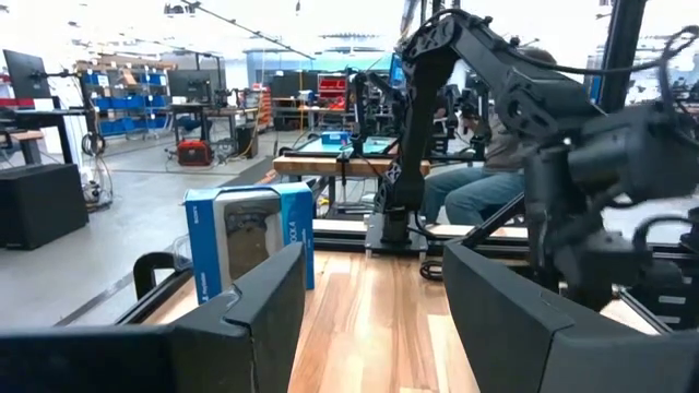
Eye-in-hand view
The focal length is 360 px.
How big is the sideways gap from the hand to the blue box located at column 244, row 214, and which way (centimeters)? Answer: 17.1 centimeters to the left.
Along the tool's pointing axis, how far past the tip is the blue box located at column 244, row 214 (centimeters)? Answer: 38.6 centimeters.
